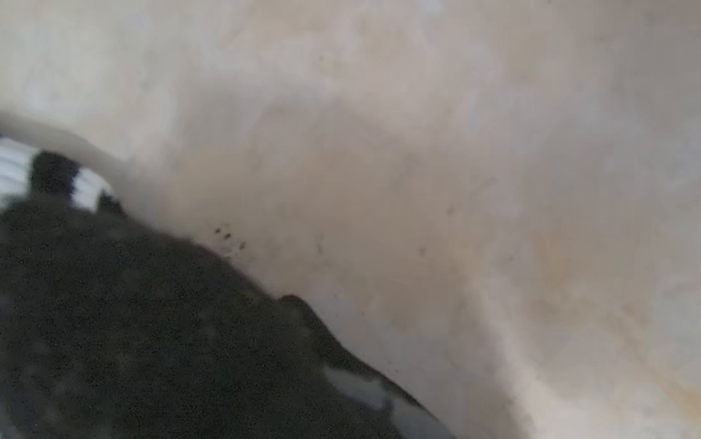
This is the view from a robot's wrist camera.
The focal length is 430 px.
Tell me the distance from the viewpoint to the spot at [370, 243]. I need it in cm. A rough figure will do. Number only.
11
What depth does the camera see the spot at [613, 94] at? I need it in cm. A rough figure will do. Number only.
10
How far does the camera sit from the spot at [642, 193]? I need it in cm. A rough figure will do. Number only.
10
